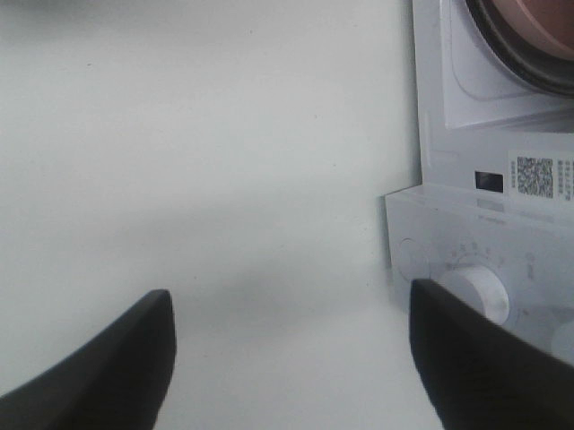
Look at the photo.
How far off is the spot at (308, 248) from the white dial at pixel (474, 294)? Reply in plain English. The estimated distance from the spot at (308, 248) to the white dial at pixel (474, 294) is 12.7cm.
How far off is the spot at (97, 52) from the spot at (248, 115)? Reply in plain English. The estimated distance from the spot at (97, 52) to the spot at (248, 115) is 9.9cm.
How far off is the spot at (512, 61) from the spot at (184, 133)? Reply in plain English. The estimated distance from the spot at (512, 61) to the spot at (184, 133) is 23.4cm.
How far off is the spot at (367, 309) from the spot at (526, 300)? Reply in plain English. The estimated distance from the spot at (367, 309) to the spot at (526, 300) is 16.2cm.
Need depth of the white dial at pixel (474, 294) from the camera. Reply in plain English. Along the camera's viewing axis, the white dial at pixel (474, 294) is 24.6cm out.
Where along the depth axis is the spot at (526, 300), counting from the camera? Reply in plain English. The distance between the lens and the spot at (526, 300) is 21.8cm.
